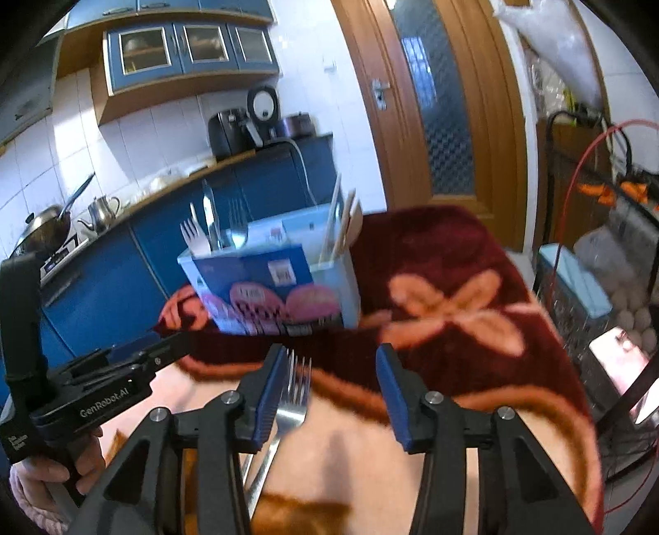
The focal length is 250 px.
[INFO] distance from camera to the forks near (x=294, y=390): 0.206 m
[INFO] the point at (x=427, y=180) depth from viewpoint: 1.258 m
[INFO] which nearer the point at (x=289, y=471) vs the point at (x=171, y=101): The point at (x=289, y=471)
[INFO] distance camera to the point at (x=276, y=336): 0.273 m
